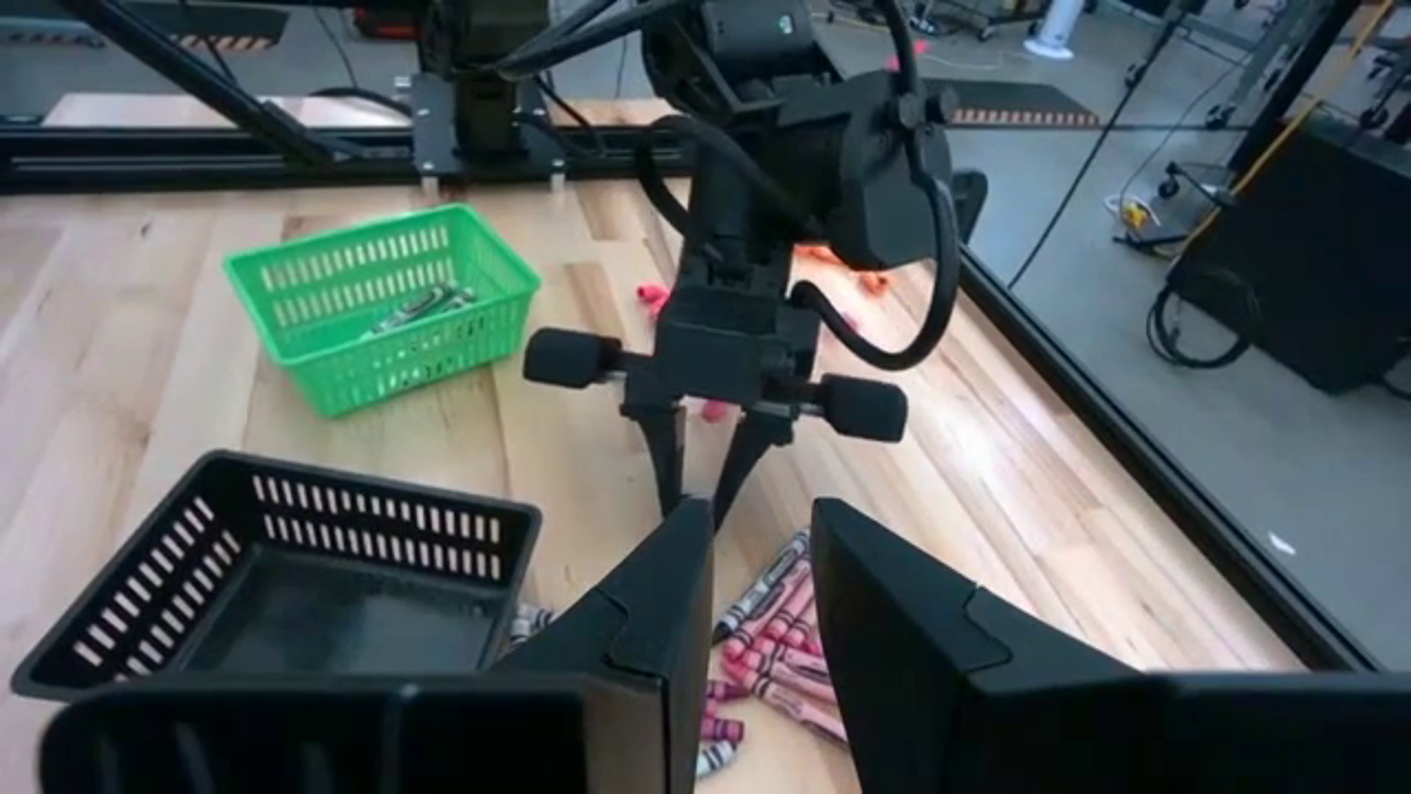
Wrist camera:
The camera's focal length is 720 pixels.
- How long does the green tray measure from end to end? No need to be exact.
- 7 in
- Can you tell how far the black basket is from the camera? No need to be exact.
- 13 in
